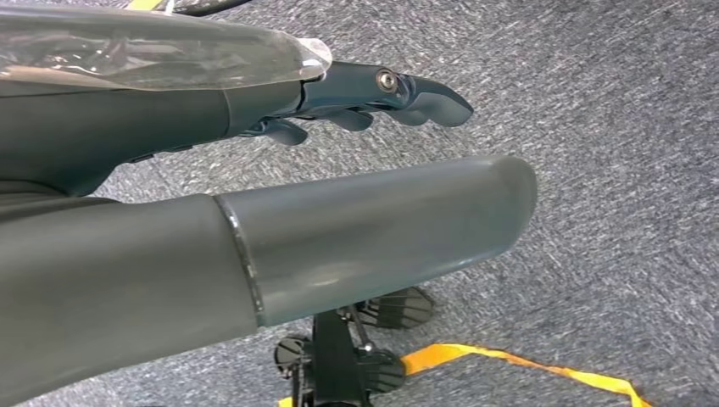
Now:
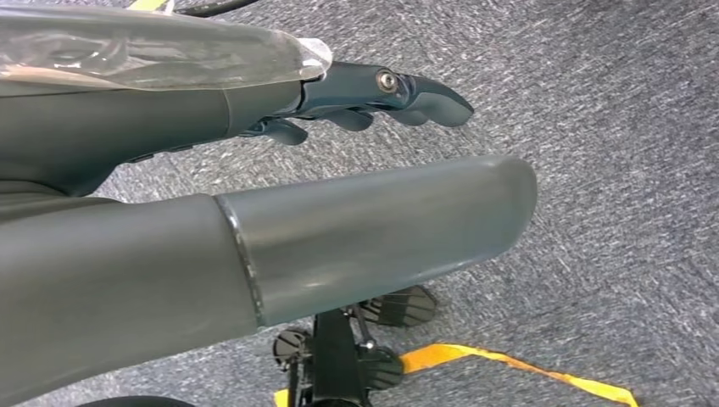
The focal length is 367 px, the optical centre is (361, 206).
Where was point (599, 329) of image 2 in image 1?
[593, 322]
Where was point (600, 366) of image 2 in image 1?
[598, 359]
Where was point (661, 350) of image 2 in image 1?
[656, 340]
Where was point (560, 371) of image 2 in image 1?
[559, 365]
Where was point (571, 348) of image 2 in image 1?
[568, 342]
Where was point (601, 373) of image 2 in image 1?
[599, 365]
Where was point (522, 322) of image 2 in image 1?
[519, 319]
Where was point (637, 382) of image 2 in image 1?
[635, 373]
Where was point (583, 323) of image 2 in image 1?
[578, 317]
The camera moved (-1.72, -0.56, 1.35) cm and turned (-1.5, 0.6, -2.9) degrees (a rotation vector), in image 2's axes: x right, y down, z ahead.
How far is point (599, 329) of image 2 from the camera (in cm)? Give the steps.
In image 1: (593, 322)
Lens distortion: small
Without the rotation = (593, 322) rotated by (1.5, -0.6, 2.9) degrees = (580, 322)
Parallax in x = 580 − 599 = -19 px
Pixels from centre = 580 − 361 = 219 px
Depth = (focal length × move right − pixels from centre × move ahead) / parallax = (367 × (-1.72) − 219 × 1.35) / (-19) = (-631.24 − 295.65) / (-19) = -926.89 / (-19) = 48.8 cm
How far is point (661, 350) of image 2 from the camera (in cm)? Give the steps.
In image 1: (656, 340)
Lens distortion: small
Without the rotation = (656, 340) rotated by (1.5, -0.6, 2.9) degrees = (640, 343)
Parallax in x = 640 − 661 = -21 px
Pixels from centre = 640 − 361 = 279 px
Depth = (focal length × move right − pixels from centre × move ahead) / parallax = (367 × (-1.72) − 279 × 1.35) / (-21) = (-631.24 − 376.65) / (-21) = -1007.89 / (-21) = 48.0 cm
